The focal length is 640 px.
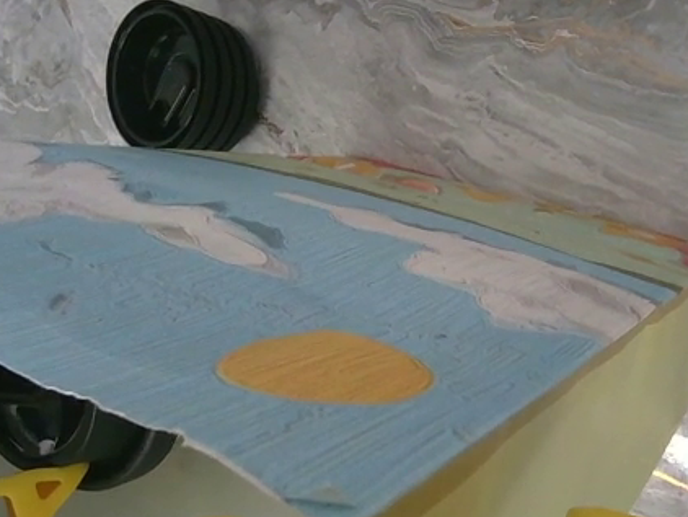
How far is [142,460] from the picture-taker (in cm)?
17.4

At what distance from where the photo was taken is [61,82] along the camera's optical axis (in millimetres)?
559

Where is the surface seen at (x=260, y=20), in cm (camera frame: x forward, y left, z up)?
(41.4, 5.2, 14.9)

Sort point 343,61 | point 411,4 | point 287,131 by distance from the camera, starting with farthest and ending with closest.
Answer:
point 287,131 → point 343,61 → point 411,4

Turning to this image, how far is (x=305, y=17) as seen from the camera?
39.1 cm

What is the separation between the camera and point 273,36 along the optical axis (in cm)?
40.8

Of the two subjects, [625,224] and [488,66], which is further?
[488,66]

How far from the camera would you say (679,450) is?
277mm

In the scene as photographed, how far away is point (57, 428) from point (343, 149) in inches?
9.77

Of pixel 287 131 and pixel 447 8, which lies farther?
pixel 287 131

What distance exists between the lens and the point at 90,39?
1.728 feet

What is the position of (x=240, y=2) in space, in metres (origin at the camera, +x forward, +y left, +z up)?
(0.423, 0.065, 0.163)

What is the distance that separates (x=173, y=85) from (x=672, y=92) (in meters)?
0.288

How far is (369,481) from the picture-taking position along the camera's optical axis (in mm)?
83

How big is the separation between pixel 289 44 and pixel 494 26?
0.450ft

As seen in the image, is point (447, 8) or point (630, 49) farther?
point (447, 8)

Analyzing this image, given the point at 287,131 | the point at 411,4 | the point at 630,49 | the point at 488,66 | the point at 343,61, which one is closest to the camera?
the point at 630,49

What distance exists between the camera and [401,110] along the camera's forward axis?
0.356 m

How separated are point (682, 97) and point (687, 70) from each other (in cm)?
1.1

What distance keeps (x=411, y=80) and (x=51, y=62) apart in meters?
0.360

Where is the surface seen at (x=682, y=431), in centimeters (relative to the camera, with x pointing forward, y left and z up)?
(27.6, -15.6, -7.9)

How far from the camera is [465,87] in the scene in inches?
13.01
